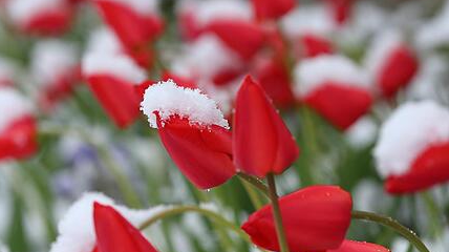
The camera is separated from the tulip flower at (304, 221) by 54cm.
